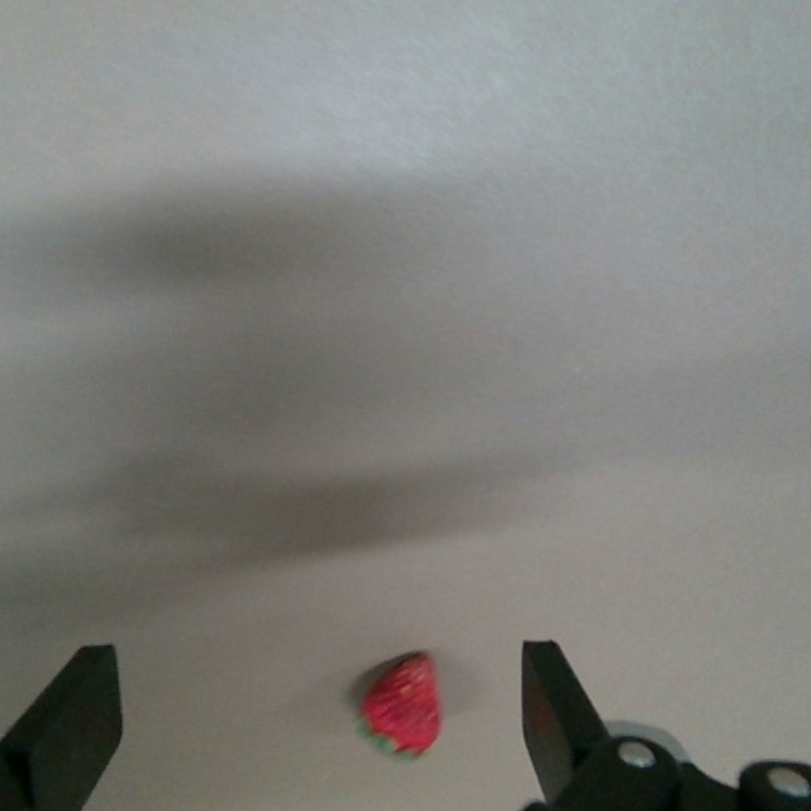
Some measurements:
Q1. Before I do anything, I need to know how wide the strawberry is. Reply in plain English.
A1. That'd be about 3.1 centimeters.

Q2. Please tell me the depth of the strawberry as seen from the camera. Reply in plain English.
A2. The strawberry sits about 27.4 centimeters away.

